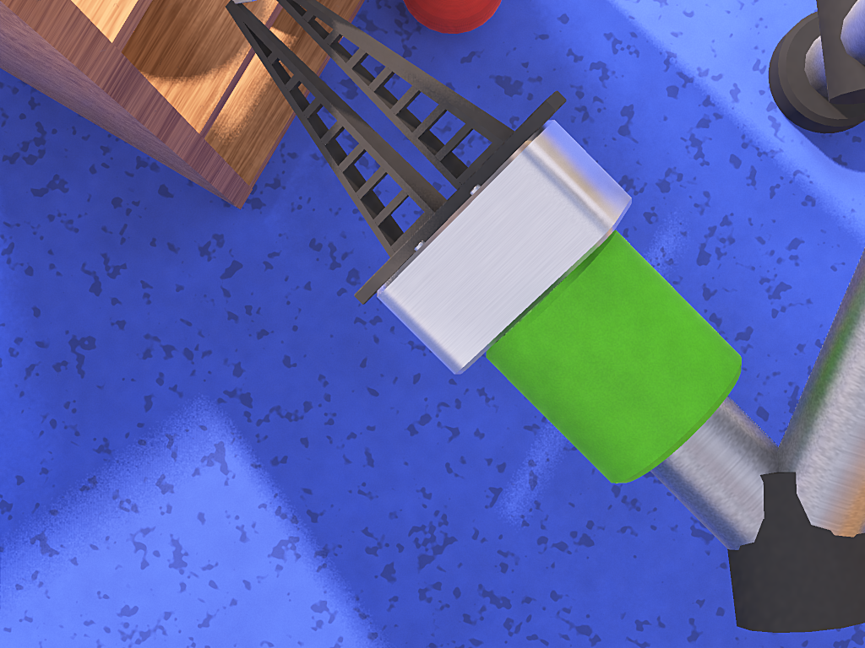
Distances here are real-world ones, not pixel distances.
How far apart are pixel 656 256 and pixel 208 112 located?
0.345m

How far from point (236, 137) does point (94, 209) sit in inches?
4.21

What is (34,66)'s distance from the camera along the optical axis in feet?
2.227

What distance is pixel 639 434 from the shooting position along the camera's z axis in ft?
1.860

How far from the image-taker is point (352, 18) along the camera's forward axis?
3.142ft

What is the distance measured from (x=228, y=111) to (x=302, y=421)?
20.7cm

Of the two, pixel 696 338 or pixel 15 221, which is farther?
pixel 15 221

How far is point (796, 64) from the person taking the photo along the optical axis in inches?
36.42

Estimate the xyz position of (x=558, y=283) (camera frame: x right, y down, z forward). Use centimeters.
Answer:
(4.9, -1.6, 56.7)

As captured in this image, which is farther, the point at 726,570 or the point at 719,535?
the point at 726,570

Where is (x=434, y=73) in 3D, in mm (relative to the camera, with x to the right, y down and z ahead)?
(1, -165, 960)

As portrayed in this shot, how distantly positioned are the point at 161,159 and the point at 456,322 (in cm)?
37.6

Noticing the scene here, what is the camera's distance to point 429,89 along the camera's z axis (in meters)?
0.577

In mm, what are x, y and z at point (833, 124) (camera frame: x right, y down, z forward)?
(256, -127, 927)

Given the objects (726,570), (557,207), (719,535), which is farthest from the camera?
(726,570)

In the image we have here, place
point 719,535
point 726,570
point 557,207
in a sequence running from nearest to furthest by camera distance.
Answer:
1. point 557,207
2. point 719,535
3. point 726,570

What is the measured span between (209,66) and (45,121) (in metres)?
0.260

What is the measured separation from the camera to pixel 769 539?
0.580m

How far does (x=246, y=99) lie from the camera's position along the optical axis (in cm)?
94.3

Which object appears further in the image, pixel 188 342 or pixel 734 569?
pixel 188 342

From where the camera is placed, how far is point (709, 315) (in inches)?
37.58

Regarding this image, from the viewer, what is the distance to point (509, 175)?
557mm

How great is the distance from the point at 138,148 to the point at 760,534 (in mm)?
509
